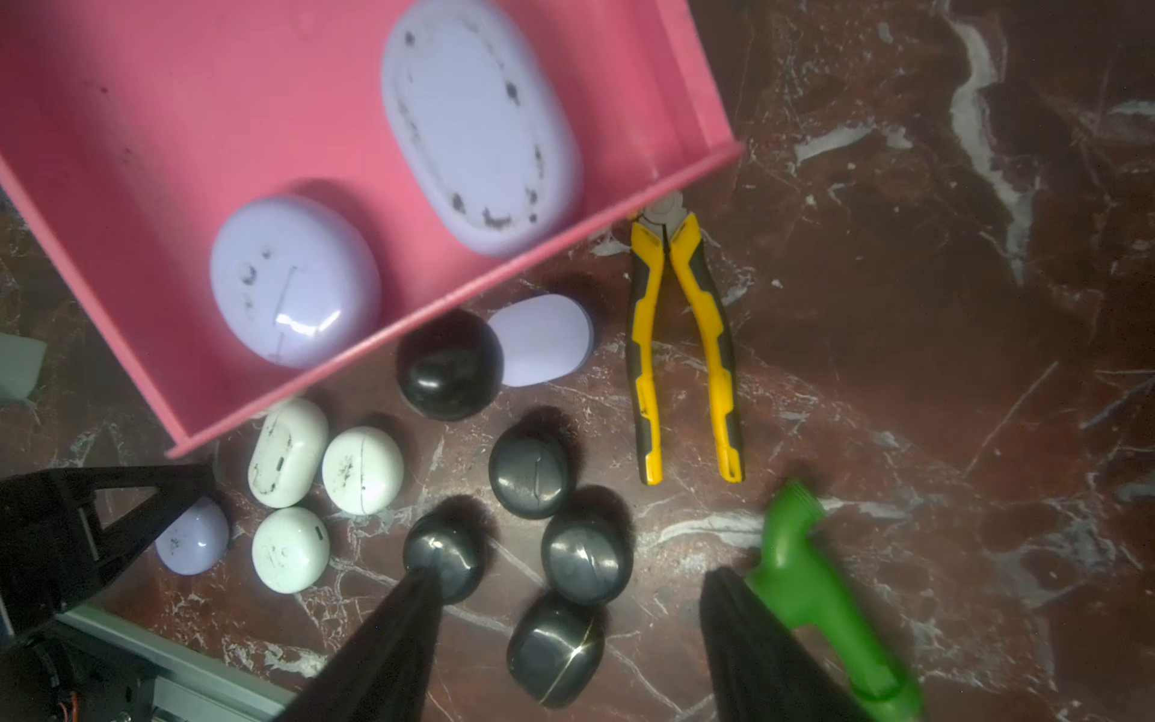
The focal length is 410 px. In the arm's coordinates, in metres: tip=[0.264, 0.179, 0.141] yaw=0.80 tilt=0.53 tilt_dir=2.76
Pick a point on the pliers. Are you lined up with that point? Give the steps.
Pliers: at (663, 234)
Going straight down, the gripper lands at: (621, 459)
Error right in the picture: about 0.022 m
Error up in the picture: about 0.109 m
Picture right, in the arm's axes = (cos(yaw), sin(yaw)) = (cos(0.80), sin(0.80)) = (0.697, 0.717)
Picture up, in the arm's axes = (-sin(yaw), cos(yaw)) = (-0.717, 0.697)
Move = error right * picture right + error up * picture up = 0.022 * (0.697, 0.717) + 0.109 * (-0.717, 0.697) = (-0.063, 0.092) m
Target = tip + move = (0.264, 0.179) + (-0.063, 0.092) = (0.201, 0.271) m
Length of the move = sqrt((-0.063)^2 + 0.092^2) = 0.112 m
Lined up (within 0.02 m)? 0.112 >= 0.02, so no
